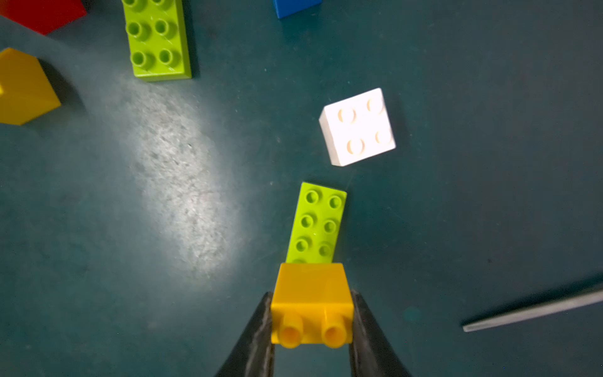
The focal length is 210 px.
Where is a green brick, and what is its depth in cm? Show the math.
Pixel: (318, 222)
Endpoints: (294, 221), (338, 231)
Apparent size = sqrt((338 - 294)**2 + (231 - 221)**2) = 45 px
True size ~ 3.1 cm
Depth = focal length * true size / apparent size = 210 * 3.1 / 45 = 14.5 cm
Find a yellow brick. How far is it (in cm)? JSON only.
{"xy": [312, 284], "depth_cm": 9.2}
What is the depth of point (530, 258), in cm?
17.3
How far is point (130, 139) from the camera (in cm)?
15.0
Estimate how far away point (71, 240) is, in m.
0.15
